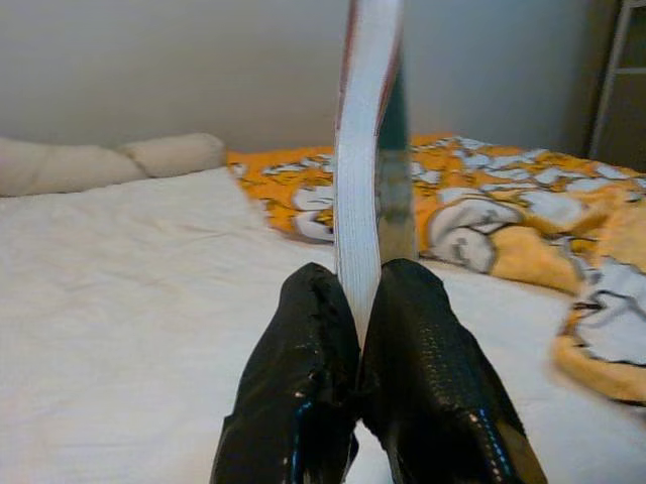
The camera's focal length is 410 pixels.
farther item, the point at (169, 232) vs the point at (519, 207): the point at (169, 232)
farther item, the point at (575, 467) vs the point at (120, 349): the point at (120, 349)
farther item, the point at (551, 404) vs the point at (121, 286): the point at (121, 286)
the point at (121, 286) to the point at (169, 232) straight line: 8.2 in
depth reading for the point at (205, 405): 15.5 in
